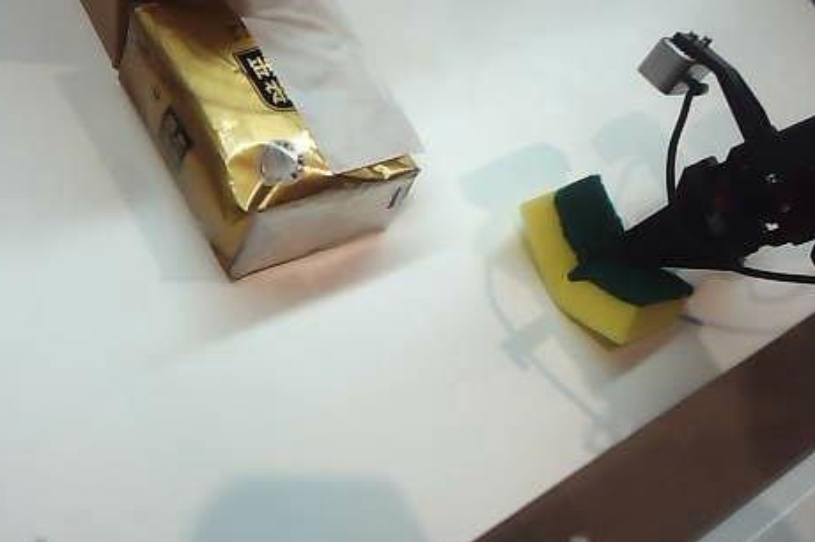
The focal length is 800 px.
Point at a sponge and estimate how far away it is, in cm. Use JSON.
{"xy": [620, 300], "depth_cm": 44.7}
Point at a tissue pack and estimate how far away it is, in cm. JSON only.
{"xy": [263, 192], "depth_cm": 36.7}
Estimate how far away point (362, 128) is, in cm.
40.7
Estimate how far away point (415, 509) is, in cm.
37.2
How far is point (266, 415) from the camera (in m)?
0.371
